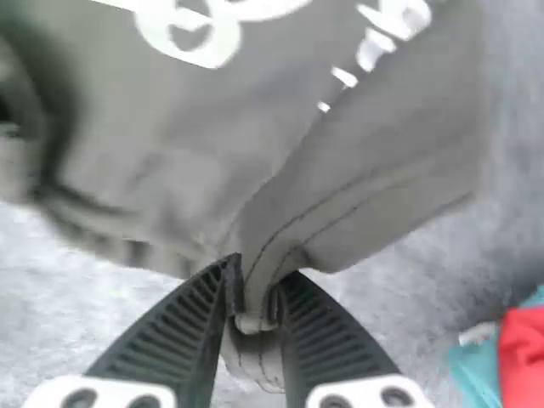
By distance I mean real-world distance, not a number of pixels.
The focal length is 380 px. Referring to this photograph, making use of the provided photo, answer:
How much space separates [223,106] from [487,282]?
16.2 centimetres

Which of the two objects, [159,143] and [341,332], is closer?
[341,332]

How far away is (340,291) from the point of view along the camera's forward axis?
0.679 ft

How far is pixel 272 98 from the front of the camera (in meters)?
0.15

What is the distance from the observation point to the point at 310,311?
10.4 centimetres

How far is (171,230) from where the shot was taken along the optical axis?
0.18 metres

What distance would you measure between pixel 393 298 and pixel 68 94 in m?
0.18

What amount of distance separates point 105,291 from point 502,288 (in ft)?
0.70

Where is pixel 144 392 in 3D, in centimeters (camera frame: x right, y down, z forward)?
(-2.5, 3.5, 7.1)

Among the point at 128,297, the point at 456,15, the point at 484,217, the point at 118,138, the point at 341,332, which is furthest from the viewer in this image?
the point at 128,297

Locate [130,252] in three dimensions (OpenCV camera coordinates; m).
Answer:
(-0.071, 0.023, 0.181)

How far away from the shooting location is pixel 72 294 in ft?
0.69

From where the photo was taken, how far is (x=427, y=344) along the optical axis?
22.2 cm

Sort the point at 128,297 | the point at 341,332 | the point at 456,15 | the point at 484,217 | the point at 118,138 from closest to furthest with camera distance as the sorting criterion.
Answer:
the point at 341,332
the point at 456,15
the point at 118,138
the point at 484,217
the point at 128,297

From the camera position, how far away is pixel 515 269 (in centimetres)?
19.8

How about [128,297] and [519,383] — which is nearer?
[519,383]

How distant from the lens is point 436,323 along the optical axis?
0.21 metres

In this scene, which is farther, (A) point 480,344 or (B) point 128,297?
(B) point 128,297

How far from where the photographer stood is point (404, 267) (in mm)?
200

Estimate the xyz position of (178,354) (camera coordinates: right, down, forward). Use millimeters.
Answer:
(-23, 34, 86)

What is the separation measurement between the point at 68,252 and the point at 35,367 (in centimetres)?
9.3

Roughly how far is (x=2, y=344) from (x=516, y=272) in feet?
0.96

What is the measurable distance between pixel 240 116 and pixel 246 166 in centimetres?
2.1
